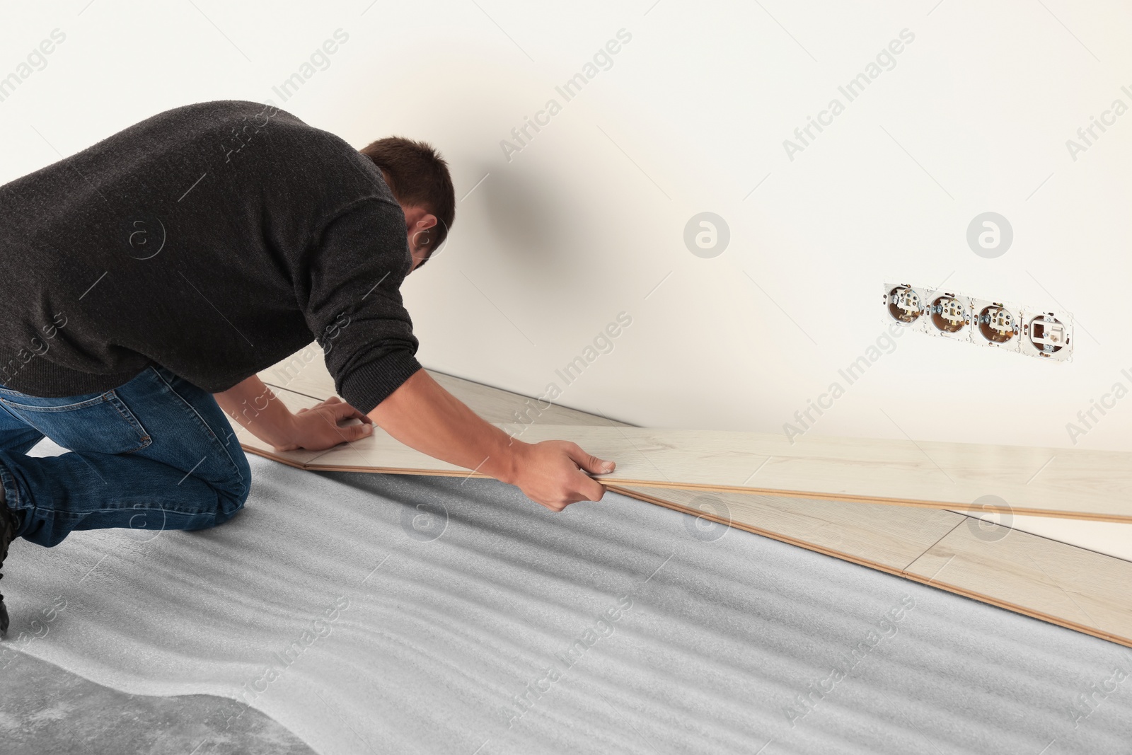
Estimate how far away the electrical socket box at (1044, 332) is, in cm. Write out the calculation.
Edges: (1023, 335), (1072, 335)
True size ≈ 9.4 cm
Size in pixels = 1072 - 1023 = 49 px
Focal length ≈ 850 px
Distance from the camera = focal length · true size / size in pixels = 850 · 9.4 / 49 = 163.1 cm
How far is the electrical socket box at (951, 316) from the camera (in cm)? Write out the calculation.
Edges: (948, 292), (949, 337)
True size ≈ 8.9 cm
Size in pixels = √((949 - 948)² + (337 - 292)²) = 45 px
Distance from the camera = focal length · true size / size in pixels = 850 · 8.9 / 45 = 168.1 cm
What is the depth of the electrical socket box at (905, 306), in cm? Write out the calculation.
Edges: (905, 285), (905, 323)
True size ≈ 7.9 cm
Size in pixels = 323 - 285 = 38 px
Distance from the camera = focal length · true size / size in pixels = 850 · 7.9 / 38 = 176.7 cm
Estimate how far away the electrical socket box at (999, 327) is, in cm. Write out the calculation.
Edges: (997, 302), (997, 347)
True size ≈ 8.9 cm
Size in pixels = 347 - 302 = 45 px
Distance from the camera = focal length · true size / size in pixels = 850 · 8.9 / 45 = 168.1 cm
